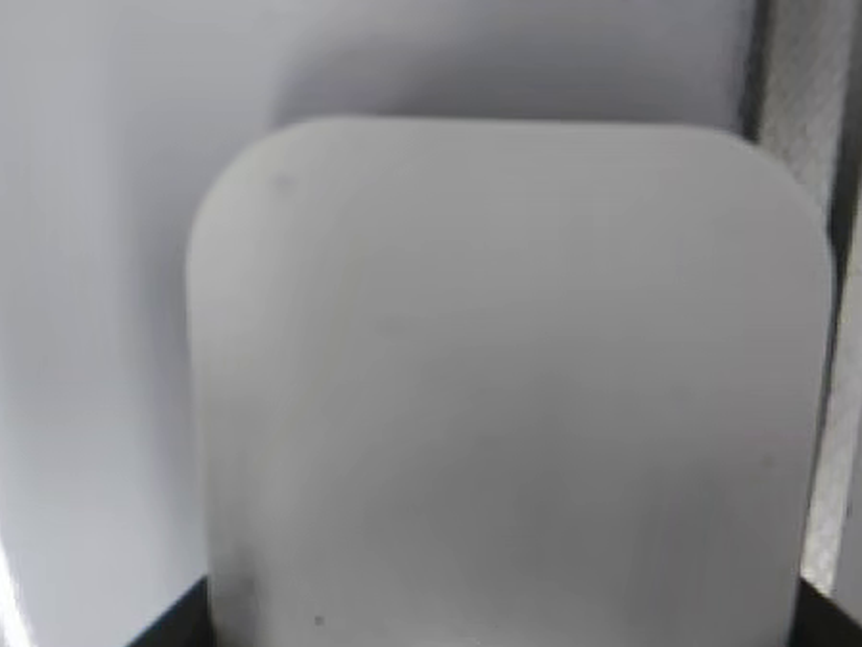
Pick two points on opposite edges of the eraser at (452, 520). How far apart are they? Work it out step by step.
Actual size ≈ 5.9 cm
Endpoints: (210, 520), (803, 520)
Size in the image = 803 − 210 = 593 px
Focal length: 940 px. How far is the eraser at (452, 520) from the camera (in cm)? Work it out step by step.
Depth = focal length × actual size ÷ size in the image = 940 × 5.9 ÷ 593 = 9.4 cm
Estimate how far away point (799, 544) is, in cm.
9.4
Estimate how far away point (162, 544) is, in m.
0.137
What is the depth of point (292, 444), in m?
0.092
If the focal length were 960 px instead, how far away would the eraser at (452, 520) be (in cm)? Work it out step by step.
Depth = focal length × actual size ÷ size in the image = 960 × 5.9 ÷ 593 = 9.6 cm
